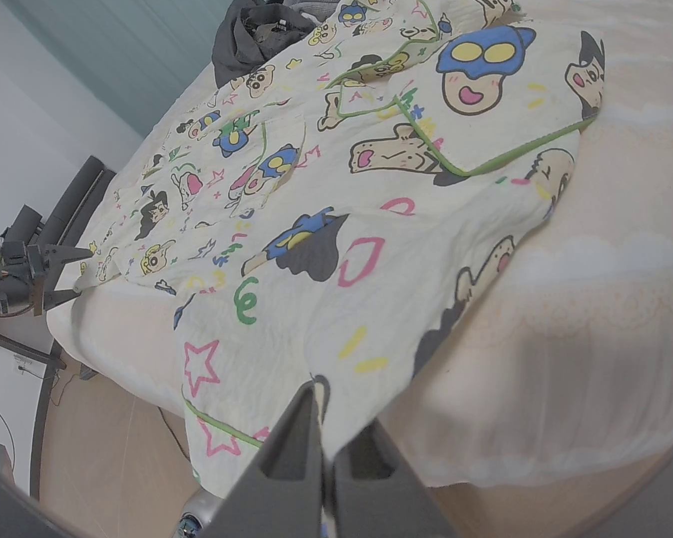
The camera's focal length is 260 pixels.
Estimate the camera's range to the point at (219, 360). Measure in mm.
The point at (219, 360) sits about 104mm away.
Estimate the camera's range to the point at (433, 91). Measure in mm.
The point at (433, 91) sits about 110mm away.
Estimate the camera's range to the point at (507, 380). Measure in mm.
The point at (507, 380) sits about 75mm away.
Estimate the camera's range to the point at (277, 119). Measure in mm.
The point at (277, 119) sits about 189mm away.
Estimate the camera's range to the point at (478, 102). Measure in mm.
The point at (478, 102) sits about 99mm away.
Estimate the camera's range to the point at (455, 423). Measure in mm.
The point at (455, 423) sits about 78mm away.
